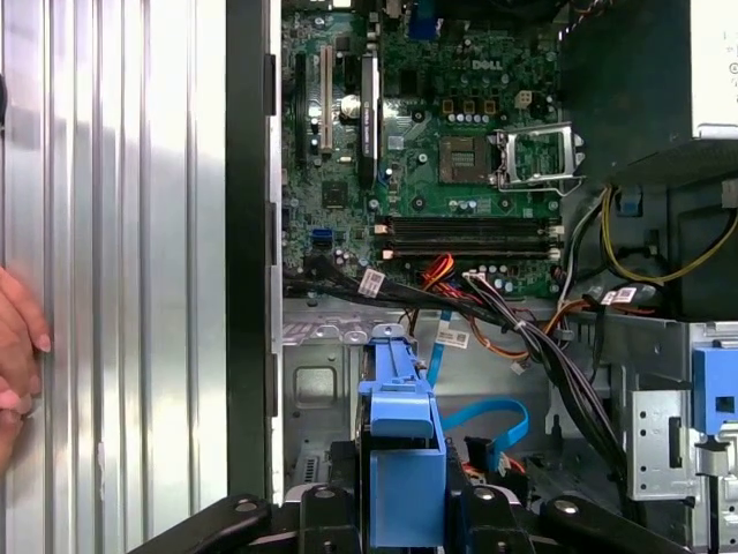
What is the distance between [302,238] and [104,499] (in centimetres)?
27.9

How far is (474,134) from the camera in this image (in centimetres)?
39.2

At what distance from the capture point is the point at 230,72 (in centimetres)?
22.3

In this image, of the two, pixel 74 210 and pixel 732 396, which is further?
pixel 74 210

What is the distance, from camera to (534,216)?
0.395 m

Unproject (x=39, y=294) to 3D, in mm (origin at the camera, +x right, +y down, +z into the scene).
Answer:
(-277, 11, 383)

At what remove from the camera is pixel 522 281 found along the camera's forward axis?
15.52 inches

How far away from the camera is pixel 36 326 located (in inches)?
14.54

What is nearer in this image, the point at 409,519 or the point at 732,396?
the point at 409,519

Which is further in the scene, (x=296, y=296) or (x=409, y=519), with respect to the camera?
(x=296, y=296)

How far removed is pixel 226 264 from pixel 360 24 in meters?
0.272

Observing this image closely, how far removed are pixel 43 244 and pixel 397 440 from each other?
391mm

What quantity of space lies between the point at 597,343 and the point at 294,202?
25.5 cm

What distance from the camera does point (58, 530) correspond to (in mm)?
382

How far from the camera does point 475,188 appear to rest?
39.2cm

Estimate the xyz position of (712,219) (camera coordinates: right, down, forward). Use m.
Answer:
(0.276, -0.050, 0.362)

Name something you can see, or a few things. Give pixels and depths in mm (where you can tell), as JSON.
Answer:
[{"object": "blue caddy", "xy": [399, 433], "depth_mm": 121}, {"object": "loose blue flat cable", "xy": [489, 405]}]

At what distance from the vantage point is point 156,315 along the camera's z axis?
389 millimetres
